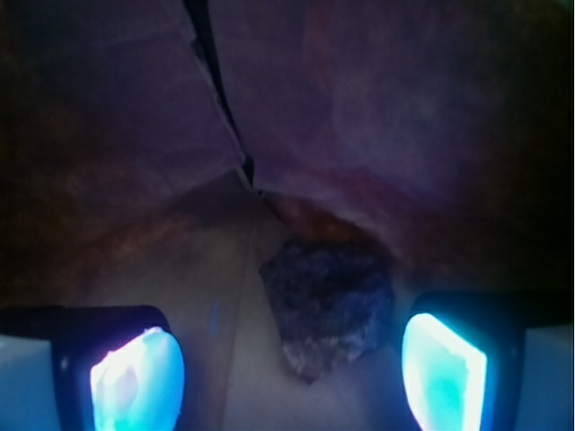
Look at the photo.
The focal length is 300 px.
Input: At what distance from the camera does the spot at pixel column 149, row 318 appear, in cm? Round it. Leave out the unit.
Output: 7
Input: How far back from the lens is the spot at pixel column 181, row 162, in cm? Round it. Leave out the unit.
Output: 9
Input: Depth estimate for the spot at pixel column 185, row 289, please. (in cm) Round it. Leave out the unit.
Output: 9
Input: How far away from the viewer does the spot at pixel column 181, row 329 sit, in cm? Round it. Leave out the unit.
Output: 9
